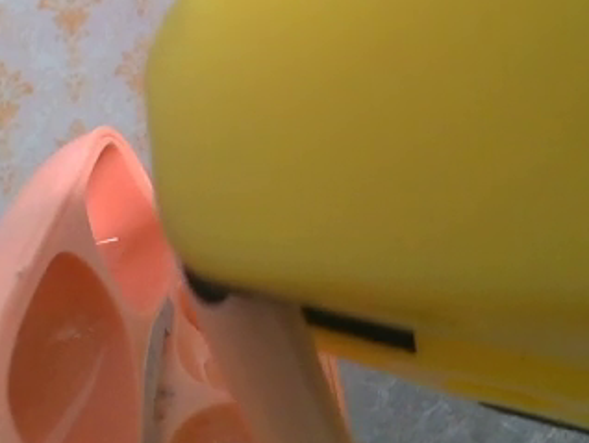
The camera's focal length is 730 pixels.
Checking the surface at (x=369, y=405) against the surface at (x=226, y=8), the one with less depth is the surface at (x=226, y=8).
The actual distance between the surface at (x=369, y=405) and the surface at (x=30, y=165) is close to 321 mm.
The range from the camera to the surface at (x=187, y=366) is 78 mm.
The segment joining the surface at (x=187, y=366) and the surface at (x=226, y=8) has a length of 49 mm.
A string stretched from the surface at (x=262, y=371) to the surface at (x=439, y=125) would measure 23 mm.
